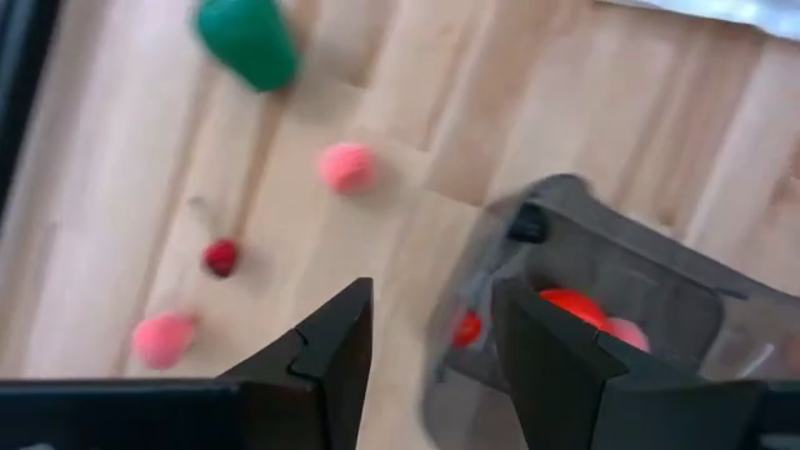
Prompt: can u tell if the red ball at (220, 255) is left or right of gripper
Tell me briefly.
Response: Left!

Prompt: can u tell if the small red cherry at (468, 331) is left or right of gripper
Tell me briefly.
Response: Right!

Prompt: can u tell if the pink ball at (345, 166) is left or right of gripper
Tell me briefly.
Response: Left!

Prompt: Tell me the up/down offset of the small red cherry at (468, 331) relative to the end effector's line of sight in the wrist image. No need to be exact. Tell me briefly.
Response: Target offset 85 millimeters down.

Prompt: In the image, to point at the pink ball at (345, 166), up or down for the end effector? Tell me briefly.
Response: Direction: up.

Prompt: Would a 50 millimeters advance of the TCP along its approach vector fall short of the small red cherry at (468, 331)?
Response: yes

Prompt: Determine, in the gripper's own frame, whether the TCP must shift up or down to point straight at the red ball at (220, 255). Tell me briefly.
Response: Move the gripper down.

